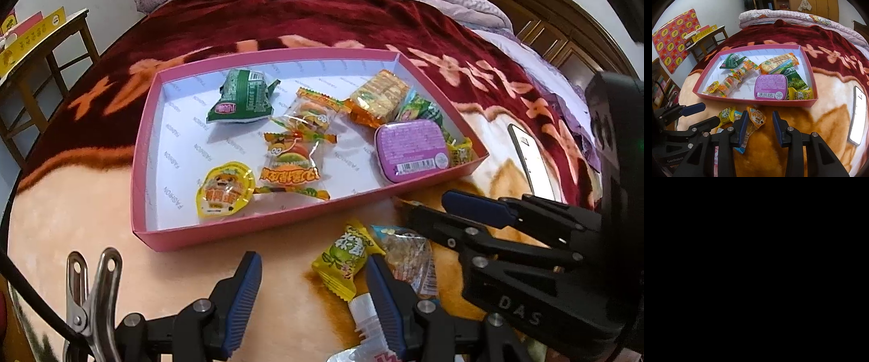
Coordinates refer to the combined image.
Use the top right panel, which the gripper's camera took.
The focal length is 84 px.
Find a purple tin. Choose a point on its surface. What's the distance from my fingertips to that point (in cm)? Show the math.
Where the fingertips would meet: pixel (761, 114), depth ≈ 12.9 cm
Purple tin: pixel (770, 86), depth ≈ 13.6 cm
Forward = object depth − fingertip depth = 13.6 − 12.9 = 0.7 cm
Right of the fingertips ≈ 1.5 cm
Down from the fingertips ≈ -4.6 cm
Distance = √(forward² + right² + down²) = √(0.7² + 1.5² + (-4.6)²) = 4.9 cm
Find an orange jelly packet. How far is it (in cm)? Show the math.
Pixel: (756, 117)
Opposite edges: (748, 105), (762, 124)
Size in the image = √((762 − 748)² + (124 − 105)²) = 24 px
True size ≈ 3.7 cm
Distance = focal length × true size ÷ size in the image = 84 × 3.7 ÷ 24 = 13.0 cm
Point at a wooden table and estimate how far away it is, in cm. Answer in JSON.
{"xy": [706, 39], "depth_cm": 77.3}
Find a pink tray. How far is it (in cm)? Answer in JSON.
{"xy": [787, 103], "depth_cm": 12.2}
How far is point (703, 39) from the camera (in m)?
0.721
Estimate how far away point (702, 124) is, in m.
0.089
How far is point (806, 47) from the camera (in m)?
0.247
